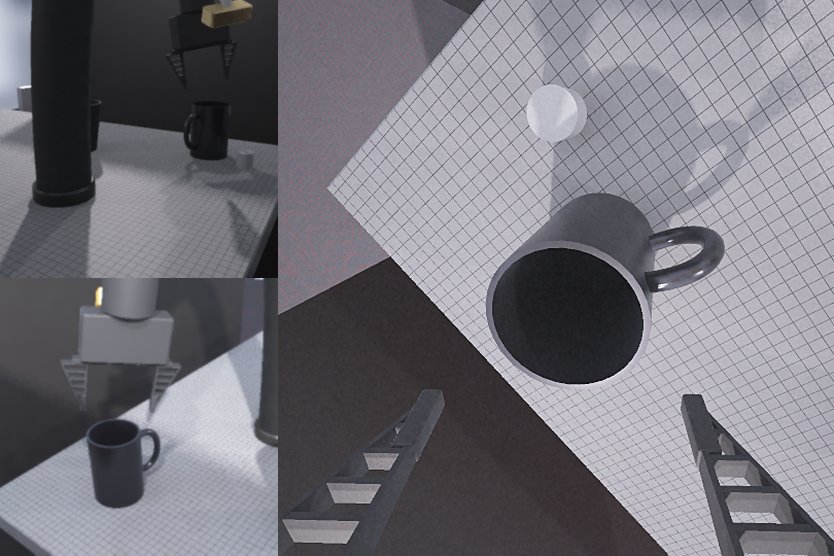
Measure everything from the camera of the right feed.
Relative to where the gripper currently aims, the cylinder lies 10 millimeters to the left and 88 millimeters up.
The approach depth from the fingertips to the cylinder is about 118 millimeters.
